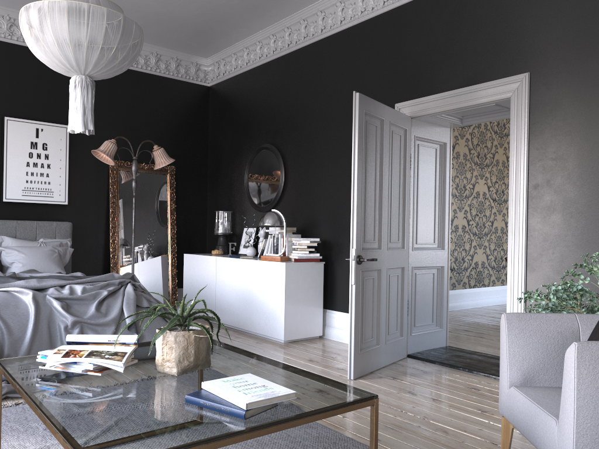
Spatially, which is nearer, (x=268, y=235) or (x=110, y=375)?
(x=110, y=375)

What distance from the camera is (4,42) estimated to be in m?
6.46

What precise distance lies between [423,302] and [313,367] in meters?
1.45

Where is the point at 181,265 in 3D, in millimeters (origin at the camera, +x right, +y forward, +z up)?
(-1818, 8001, -476)

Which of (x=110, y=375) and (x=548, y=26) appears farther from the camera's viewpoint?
(x=548, y=26)

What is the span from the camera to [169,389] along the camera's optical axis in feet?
6.73

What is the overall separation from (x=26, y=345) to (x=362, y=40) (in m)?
4.40

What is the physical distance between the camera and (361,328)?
4.40 metres

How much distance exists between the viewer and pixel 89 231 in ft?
23.4

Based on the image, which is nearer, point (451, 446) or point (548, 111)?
point (451, 446)

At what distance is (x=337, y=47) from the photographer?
5.95 m

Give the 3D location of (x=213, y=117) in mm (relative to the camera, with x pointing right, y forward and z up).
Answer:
(-1358, 8162, 1843)

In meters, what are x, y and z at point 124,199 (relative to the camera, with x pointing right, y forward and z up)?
(-2.48, 7.35, 0.50)

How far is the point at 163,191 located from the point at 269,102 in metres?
2.13

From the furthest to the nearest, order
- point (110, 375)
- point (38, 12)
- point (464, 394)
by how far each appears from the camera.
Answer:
1. point (464, 394)
2. point (38, 12)
3. point (110, 375)

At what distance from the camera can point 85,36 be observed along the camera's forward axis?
10.6 feet

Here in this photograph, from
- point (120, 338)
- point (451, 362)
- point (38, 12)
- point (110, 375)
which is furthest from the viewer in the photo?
point (451, 362)

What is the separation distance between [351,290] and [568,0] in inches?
110

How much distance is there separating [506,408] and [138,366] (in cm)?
182

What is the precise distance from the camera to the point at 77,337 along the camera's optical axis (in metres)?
2.38

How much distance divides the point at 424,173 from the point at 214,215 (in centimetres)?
331

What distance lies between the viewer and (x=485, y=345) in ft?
18.8

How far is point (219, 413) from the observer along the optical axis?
1795 millimetres
